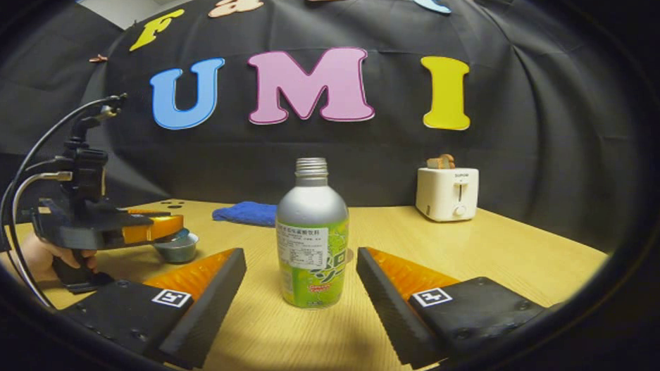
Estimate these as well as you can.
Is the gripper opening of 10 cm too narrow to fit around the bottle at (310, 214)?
No
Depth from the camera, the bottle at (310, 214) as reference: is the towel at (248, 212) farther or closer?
farther
